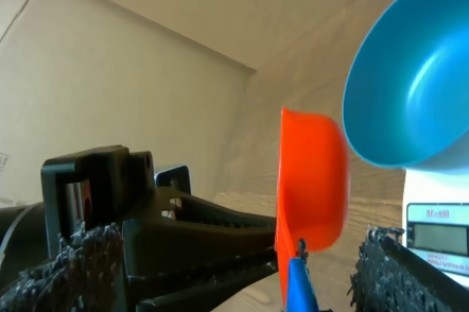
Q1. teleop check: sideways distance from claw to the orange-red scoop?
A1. 1.1 inches right.

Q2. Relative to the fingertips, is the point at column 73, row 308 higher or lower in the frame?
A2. Lower.

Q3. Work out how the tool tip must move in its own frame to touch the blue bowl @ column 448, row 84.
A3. 7.3 inches right / 1.1 inches down / 9.0 inches forward.

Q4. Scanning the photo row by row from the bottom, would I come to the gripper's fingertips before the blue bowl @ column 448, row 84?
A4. Yes.

